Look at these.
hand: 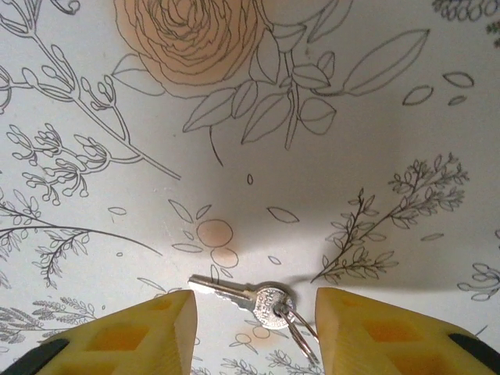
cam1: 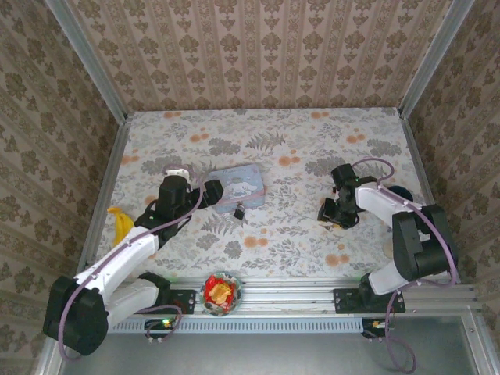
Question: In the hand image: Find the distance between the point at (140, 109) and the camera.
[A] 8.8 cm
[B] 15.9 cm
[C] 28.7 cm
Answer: [A] 8.8 cm

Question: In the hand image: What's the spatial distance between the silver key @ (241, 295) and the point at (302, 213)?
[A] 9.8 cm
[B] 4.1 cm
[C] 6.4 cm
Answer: [B] 4.1 cm

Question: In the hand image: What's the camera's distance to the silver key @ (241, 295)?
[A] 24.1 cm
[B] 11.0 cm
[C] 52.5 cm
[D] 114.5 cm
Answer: [B] 11.0 cm

